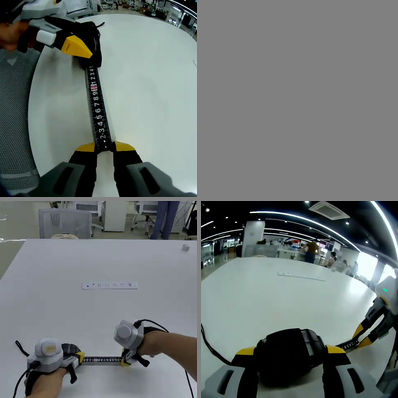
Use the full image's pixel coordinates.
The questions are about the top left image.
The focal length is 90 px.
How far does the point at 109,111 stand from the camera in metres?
0.14

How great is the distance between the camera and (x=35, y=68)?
21.0 cm

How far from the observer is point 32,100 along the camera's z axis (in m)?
0.17

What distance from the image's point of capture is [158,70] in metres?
0.16

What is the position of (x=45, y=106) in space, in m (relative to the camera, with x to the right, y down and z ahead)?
(-0.112, 0.017, 0.158)

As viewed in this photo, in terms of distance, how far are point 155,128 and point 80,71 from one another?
18.2 cm

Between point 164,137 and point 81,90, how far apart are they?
175 mm

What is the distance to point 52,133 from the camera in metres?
0.14

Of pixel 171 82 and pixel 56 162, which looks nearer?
pixel 56 162

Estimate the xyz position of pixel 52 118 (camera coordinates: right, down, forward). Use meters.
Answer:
(-0.088, 0.038, 0.147)

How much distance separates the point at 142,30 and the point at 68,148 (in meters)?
0.42

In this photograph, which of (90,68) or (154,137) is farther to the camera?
(90,68)

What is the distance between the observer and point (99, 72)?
16.8 cm

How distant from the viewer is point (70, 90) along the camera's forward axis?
162mm

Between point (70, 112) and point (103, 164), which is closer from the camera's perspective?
point (103, 164)

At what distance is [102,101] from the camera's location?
131 millimetres

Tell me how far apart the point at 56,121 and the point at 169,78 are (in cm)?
25.6

